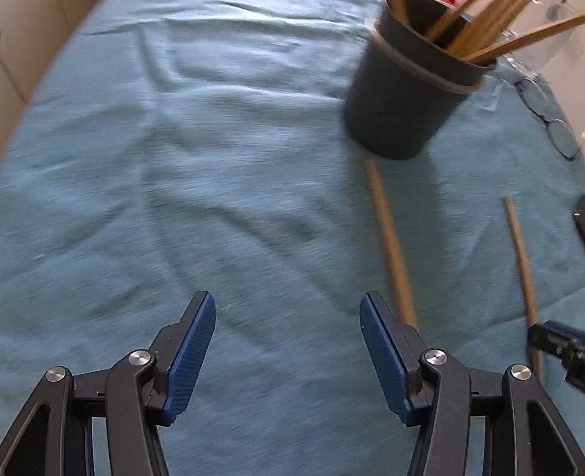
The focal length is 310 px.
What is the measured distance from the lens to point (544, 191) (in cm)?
24.1

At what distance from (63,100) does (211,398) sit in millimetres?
250

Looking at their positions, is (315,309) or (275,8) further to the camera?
(275,8)

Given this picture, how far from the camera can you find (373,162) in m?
0.205

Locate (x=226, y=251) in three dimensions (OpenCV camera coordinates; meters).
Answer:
(-0.037, 0.008, 0.169)

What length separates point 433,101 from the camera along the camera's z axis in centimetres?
15.0

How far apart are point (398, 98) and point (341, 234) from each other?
9.0 cm

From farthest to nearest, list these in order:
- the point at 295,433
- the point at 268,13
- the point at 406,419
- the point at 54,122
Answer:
the point at 268,13 > the point at 54,122 > the point at 295,433 > the point at 406,419

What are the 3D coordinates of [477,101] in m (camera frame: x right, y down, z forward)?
(0.203, -0.145, 0.263)

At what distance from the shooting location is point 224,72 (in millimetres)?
213

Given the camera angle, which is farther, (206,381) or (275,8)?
(275,8)

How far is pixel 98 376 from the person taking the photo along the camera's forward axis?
70mm

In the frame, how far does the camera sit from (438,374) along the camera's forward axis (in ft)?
0.227

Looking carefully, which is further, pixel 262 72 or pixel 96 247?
pixel 262 72

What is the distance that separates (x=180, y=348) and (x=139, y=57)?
0.246 m

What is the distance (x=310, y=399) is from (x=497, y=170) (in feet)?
0.818

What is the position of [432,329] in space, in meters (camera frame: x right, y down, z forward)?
(0.089, 0.059, 0.174)

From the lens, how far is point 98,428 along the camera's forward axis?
0.121 meters

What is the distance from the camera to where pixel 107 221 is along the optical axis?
0.160 m

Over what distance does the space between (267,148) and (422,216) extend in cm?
11.7

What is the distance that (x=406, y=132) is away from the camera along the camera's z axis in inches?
7.10

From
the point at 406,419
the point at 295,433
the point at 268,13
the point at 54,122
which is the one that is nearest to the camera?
the point at 406,419

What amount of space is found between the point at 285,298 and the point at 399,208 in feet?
0.325
